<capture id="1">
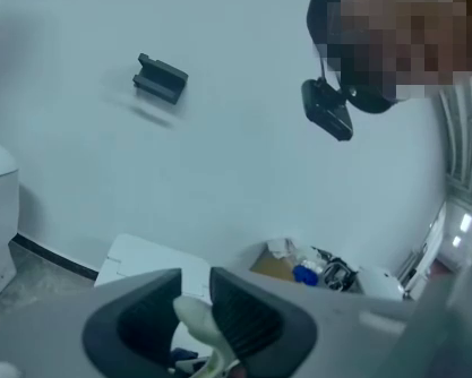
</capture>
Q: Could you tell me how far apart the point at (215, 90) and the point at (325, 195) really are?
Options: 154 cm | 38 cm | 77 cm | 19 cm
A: 77 cm
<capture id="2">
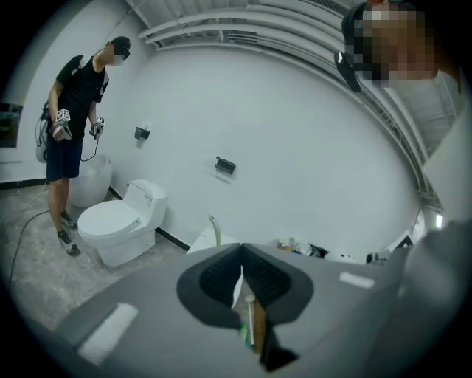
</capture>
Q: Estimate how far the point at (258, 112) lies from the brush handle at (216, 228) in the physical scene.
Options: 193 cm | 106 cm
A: 106 cm
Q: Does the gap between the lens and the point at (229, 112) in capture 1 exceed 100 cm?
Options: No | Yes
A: No
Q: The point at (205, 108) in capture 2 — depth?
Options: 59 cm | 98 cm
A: 98 cm
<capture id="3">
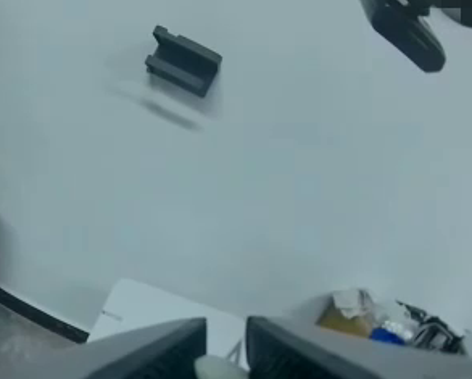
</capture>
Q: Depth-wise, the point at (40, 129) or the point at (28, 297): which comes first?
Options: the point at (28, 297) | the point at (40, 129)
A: the point at (40, 129)
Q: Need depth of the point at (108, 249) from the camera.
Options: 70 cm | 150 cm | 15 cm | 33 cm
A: 70 cm
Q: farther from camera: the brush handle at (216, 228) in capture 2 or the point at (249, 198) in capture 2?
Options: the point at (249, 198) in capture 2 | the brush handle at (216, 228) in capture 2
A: the point at (249, 198) in capture 2
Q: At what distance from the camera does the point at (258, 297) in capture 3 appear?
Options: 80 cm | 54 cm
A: 80 cm
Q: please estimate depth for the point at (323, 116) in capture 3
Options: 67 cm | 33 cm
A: 67 cm
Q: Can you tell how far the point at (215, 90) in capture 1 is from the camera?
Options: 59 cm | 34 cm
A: 59 cm
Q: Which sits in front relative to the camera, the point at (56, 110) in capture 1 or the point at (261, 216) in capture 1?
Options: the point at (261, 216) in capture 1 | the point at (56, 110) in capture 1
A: the point at (56, 110) in capture 1
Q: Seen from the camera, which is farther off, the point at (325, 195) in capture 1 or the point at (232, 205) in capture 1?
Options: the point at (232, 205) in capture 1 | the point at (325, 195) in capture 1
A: the point at (325, 195) in capture 1
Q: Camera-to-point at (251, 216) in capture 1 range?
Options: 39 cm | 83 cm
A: 83 cm
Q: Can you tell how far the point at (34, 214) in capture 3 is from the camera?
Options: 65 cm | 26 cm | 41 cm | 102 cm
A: 65 cm
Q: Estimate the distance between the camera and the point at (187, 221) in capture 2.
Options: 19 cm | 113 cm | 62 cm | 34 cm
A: 113 cm
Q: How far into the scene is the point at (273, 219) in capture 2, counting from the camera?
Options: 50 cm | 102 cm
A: 102 cm
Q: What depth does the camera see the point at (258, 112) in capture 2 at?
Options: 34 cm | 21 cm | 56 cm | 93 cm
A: 93 cm
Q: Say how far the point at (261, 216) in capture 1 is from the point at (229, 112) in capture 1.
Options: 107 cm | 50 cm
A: 50 cm
